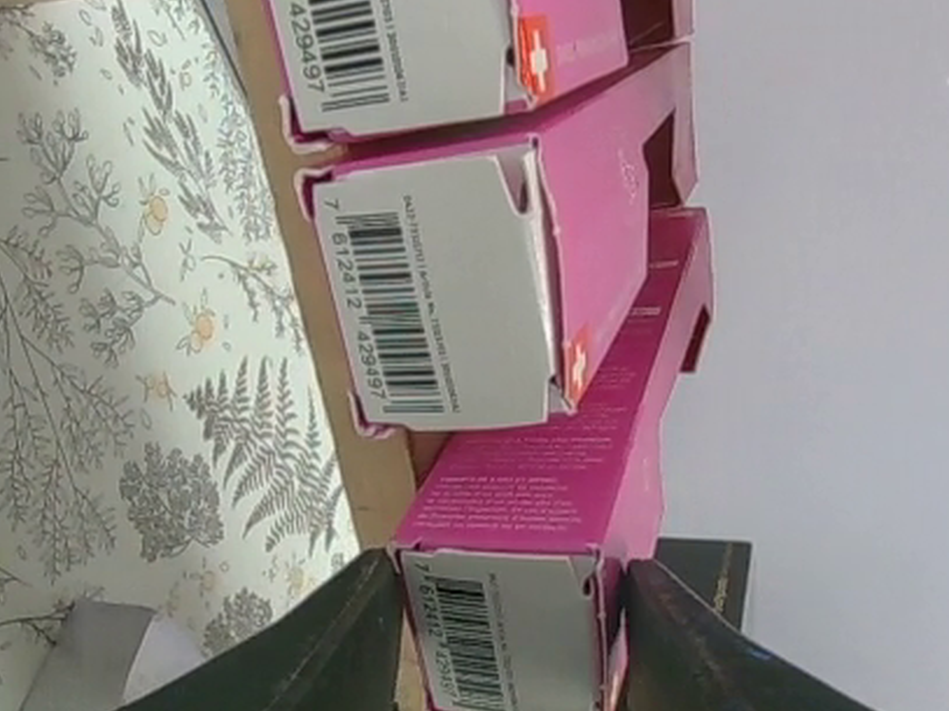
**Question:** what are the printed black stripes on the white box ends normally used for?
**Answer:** they're barcodes, used for scanning to identify a product.

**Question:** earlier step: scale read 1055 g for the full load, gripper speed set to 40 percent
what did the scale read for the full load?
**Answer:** 1055 g

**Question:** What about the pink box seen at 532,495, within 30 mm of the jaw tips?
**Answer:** Yes.

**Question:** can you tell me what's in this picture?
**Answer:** a dark two-fingered gripper is at the end of one of several pink boxes with white barcoded ends, next to a surface printed with ferns, plants and bees.

